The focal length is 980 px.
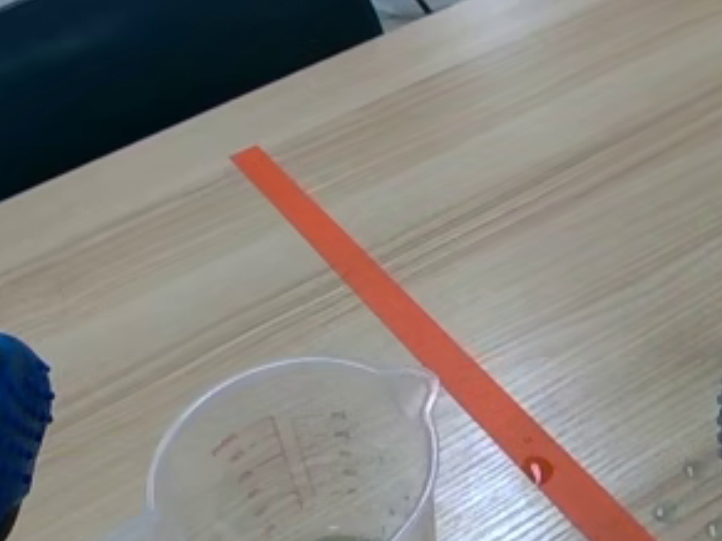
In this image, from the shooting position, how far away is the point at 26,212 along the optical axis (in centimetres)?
60.0

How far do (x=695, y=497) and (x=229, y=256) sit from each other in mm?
272

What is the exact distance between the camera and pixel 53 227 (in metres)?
0.58

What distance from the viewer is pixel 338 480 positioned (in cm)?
36.1

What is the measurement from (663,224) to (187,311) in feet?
0.80

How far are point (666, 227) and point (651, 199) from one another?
23mm

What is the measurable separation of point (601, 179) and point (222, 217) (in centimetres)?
21.0

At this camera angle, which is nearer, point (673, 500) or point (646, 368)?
point (673, 500)

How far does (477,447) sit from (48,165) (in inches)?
15.30

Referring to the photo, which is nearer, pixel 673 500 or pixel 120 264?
pixel 673 500

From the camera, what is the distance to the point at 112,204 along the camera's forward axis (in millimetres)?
589

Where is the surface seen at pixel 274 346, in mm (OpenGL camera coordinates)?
(-42, -37, -470)

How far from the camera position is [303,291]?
498 mm

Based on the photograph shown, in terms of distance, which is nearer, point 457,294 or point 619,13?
point 457,294

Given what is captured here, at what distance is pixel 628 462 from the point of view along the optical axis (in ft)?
1.26

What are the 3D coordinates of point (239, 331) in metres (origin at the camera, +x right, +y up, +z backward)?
(-0.061, -0.031, -0.482)

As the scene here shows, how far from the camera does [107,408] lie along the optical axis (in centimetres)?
45.6

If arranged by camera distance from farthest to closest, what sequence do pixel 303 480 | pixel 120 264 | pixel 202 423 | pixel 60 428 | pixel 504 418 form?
1. pixel 120 264
2. pixel 60 428
3. pixel 504 418
4. pixel 303 480
5. pixel 202 423

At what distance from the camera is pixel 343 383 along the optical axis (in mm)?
331

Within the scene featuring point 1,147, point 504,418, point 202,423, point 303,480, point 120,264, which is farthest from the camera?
point 1,147

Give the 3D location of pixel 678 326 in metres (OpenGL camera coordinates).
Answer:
(0.140, -0.025, -0.438)

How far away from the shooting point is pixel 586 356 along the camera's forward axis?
43.3 cm

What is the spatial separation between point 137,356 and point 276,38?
11.92 inches
